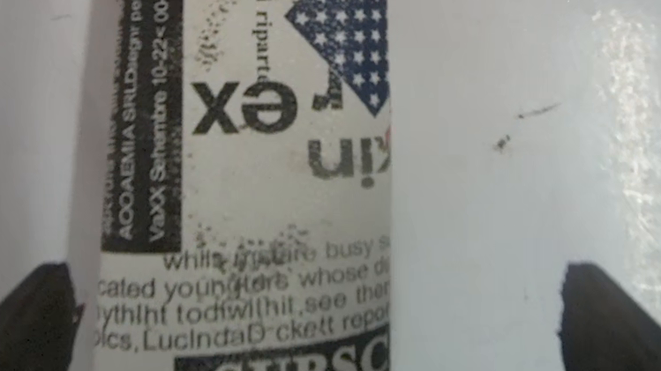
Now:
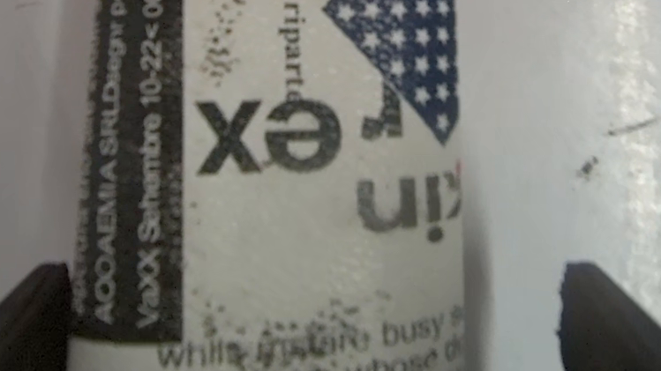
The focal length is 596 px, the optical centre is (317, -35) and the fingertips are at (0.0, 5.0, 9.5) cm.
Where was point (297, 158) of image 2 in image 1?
[265, 123]
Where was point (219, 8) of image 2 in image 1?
[209, 15]
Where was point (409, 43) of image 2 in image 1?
[349, 41]
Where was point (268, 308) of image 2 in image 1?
[243, 229]
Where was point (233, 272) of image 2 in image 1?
[217, 203]
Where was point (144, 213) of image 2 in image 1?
[154, 161]
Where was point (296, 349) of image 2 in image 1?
[263, 258]
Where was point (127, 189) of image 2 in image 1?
[142, 145]
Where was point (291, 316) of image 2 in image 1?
[259, 235]
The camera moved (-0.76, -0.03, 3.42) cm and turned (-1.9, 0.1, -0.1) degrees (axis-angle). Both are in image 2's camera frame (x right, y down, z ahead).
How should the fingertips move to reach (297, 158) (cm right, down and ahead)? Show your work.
In image 1: (265, 123)
Lens distortion: small
Without the rotation = (265, 123) rotated by (1.9, -0.1, 0.1) degrees = (264, 102)
Disparity in y = 102 - 158 = -56 px
Pixels from centre = 102 - (-35) = 137 px
Depth = (focal length · move down - pixels from centre · move ahead) / disparity = (596 · (-0.03) - 137 · 3.42) / (-56) = (-17.88 - 468.54) / (-56) = -486.42 / (-56) = 8.7 cm
Right of the camera ≈ -0.3 cm
Down from the camera ≈ 2.6 cm
From the fingertips = (right, down, depth) - fingertips = (-0.3, 2.6, 8.7) - (0.0, 5.0, 9.5) = (-0.3, -2.4, -0.8) cm
Is that point where the fingertips would close? no
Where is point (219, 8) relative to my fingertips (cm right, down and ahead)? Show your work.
In image 1: (209, 15)
Lens distortion: small
Without the rotation = (209, 15) rotated by (1.9, -0.1, 0.1) degrees = (208, -5)
Disparity in y = -5 - 8 = -13 px
Pixels from centre = -5 - (-35) = 30 px
Depth = (focal length · move down - pixels from centre · move ahead) / disparity = (596 · (-0.03) - 30 · 3.42) / (-13) = (-17.88 - 102.6) / (-13) = -120.48 / (-13) = 9.3 cm
Right of the camera = (x - centre x) · depth / focal length = (219 - 317) · 9.3 / 596 = -1.5 cm
Down from the camera = (y - centre y) · depth / focal length = (8 - (-35)) · 9.3 / 596 = 0.7 cm
From the fingertips = (right, down, depth) - fingertips = (-1.5, 0.7, 9.3) - (0.0, 5.0, 9.5) = (-1.5, -4.3, -0.2) cm
Is that point where the fingertips would close? no
